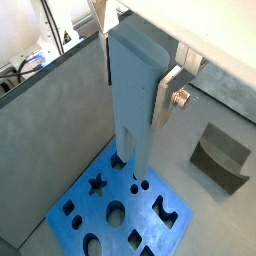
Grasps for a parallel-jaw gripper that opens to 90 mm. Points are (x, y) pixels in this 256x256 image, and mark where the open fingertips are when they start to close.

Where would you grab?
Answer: [[220, 187], [224, 163]]

